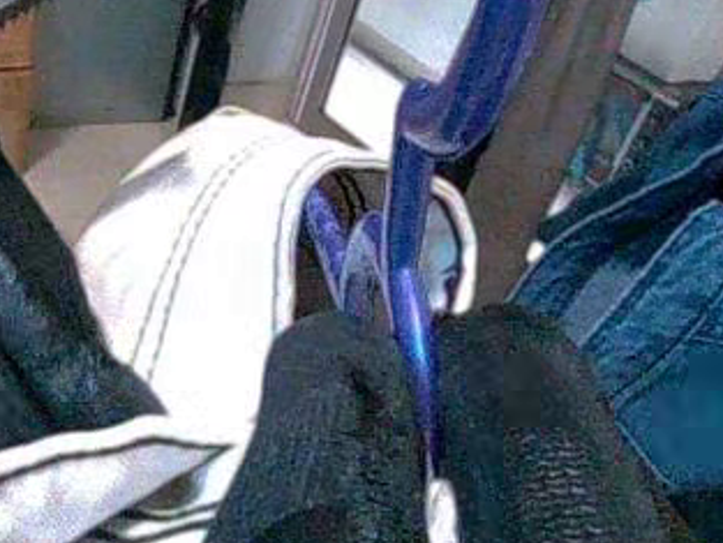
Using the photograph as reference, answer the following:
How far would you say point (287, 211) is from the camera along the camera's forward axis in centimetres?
15.3

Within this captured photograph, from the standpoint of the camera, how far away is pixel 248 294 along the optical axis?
0.490ft

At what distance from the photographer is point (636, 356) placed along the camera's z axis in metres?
0.414

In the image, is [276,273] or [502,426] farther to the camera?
[276,273]

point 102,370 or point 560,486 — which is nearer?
point 560,486

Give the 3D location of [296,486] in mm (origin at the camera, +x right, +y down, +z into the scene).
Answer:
(-5, 15, 67)

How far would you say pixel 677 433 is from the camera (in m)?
0.408

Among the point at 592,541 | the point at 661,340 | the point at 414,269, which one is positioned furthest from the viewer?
the point at 661,340

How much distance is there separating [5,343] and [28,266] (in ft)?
0.038

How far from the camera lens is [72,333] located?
0.136 metres

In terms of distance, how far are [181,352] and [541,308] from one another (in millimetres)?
401

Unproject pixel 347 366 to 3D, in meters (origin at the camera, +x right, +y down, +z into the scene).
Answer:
(-0.001, 0.008, 0.078)

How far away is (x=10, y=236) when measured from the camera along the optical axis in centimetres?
13.9

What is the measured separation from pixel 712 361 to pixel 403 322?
34.3 cm

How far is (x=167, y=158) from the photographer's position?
18.3 cm

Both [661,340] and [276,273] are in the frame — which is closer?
[276,273]

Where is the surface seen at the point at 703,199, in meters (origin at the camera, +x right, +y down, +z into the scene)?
(0.176, -0.037, 0.482)

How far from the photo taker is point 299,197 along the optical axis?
15.6cm

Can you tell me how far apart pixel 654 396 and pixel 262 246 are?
0.305 meters

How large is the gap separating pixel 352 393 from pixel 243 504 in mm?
13

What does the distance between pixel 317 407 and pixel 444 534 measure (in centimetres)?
1.4

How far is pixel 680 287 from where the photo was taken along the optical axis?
40.3 cm

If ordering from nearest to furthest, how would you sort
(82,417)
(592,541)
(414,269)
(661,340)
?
(592,541), (414,269), (82,417), (661,340)
